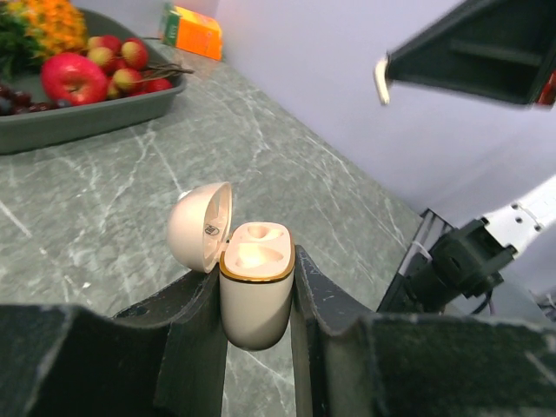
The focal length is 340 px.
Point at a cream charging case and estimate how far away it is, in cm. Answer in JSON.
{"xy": [255, 260], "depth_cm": 10.8}
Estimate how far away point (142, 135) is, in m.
0.52
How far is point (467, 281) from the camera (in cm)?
42.5
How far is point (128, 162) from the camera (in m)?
0.47
